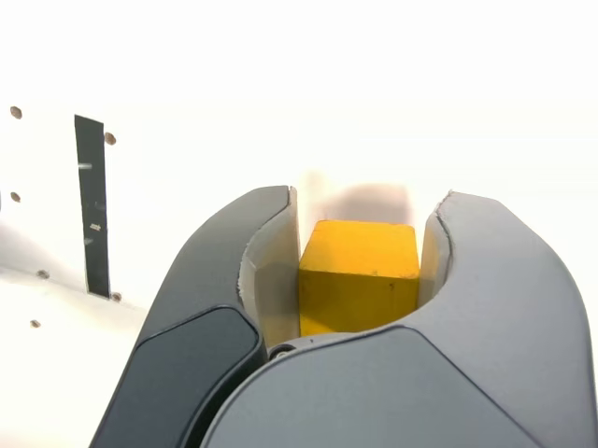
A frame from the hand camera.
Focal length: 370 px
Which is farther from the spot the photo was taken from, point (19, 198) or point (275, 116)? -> point (19, 198)
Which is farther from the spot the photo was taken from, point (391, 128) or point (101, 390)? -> point (101, 390)
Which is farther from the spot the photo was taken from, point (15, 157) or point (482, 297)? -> point (15, 157)
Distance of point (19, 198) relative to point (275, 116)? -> 205 mm
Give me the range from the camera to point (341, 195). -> 223 mm
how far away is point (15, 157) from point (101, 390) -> 244 mm
